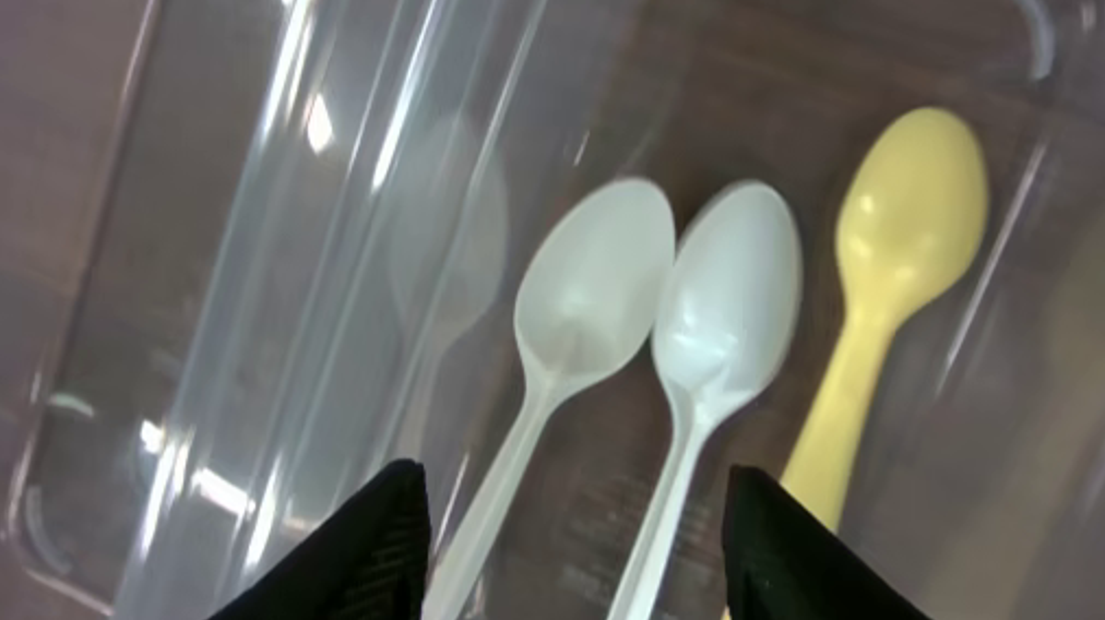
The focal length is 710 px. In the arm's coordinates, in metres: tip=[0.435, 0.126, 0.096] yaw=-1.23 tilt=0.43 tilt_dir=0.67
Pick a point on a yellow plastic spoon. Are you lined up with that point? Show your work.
Yellow plastic spoon: pixel (913, 215)
Going straight down, the gripper lands at: (627, 361)
Offset right in the image ≈ 0.069 m
Offset up in the image ≈ 0.040 m
Image right, in the arm's axes = (cos(yaw), sin(yaw)) = (cos(-1.23), sin(-1.23)) = (0.334, -0.942)
Image up, in the arm's axes = (-sin(yaw), cos(yaw)) = (0.942, 0.334)
Move = offset right × image right + offset up × image up = 0.069 × (0.334, -0.942) + 0.040 × (0.942, 0.334) = (0.061, -0.052) m
Goal = tip + move = (0.435, 0.126) + (0.061, -0.052) = (0.496, 0.074) m
Length of the move = √(0.061² + (-0.052)²) = 0.080 m
Lined up (within 0.02 m)? 0.080 ≥ 0.02, so no
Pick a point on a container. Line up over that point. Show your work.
Container: pixel (588, 14)
Going straight down, the gripper lands at: (627, 361)
Offset right in the image ≈ -0.014 m
Offset up in the image ≈ 0.096 m
Image right, in the arm's axes = (cos(yaw), sin(yaw)) = (cos(-1.23), sin(-1.23)) = (0.334, -0.942)
Image up, in the arm's axes = (-sin(yaw), cos(yaw)) = (0.942, 0.334)
Move = offset right × image right + offset up × image up = -0.014 × (0.334, -0.942) + 0.096 × (0.942, 0.334) = (0.086, 0.045) m
Goal = tip + move = (0.435, 0.126) + (0.086, 0.045) = (0.521, 0.171) m
Length of the move = √(0.086² + 0.045²) = 0.097 m
Lined up before moving (within 0.02 m)? 0.097 ≥ 0.02, so no
